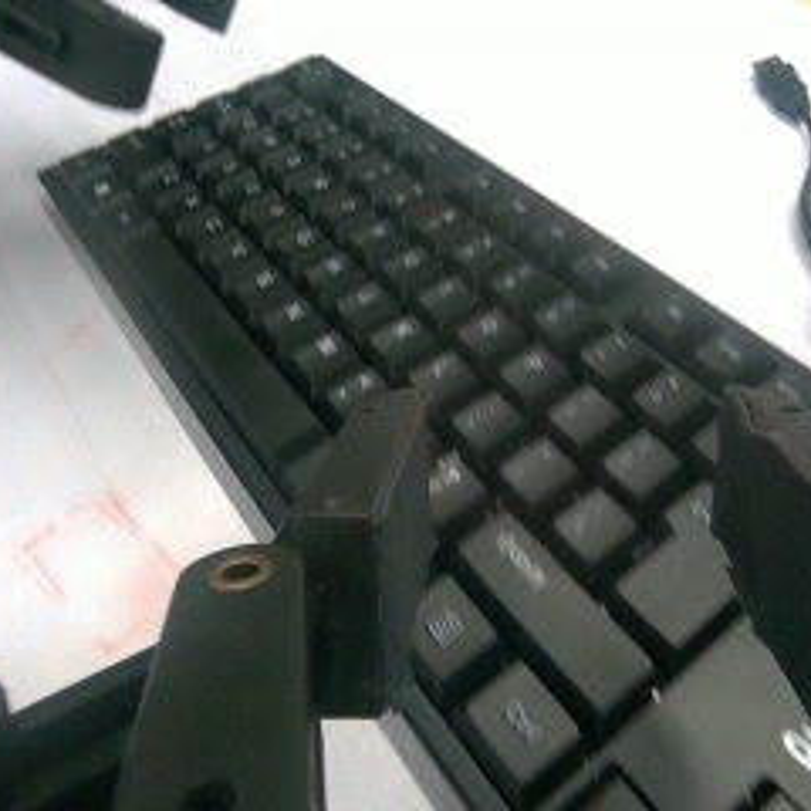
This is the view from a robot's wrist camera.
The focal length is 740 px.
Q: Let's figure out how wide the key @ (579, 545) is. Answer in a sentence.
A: My estimate is 1.7 centimeters.
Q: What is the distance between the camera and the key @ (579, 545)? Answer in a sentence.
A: The camera is 15.5 centimeters from the key @ (579, 545).
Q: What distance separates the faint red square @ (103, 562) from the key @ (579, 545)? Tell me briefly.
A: Roughly 12.0 centimeters in a straight line.
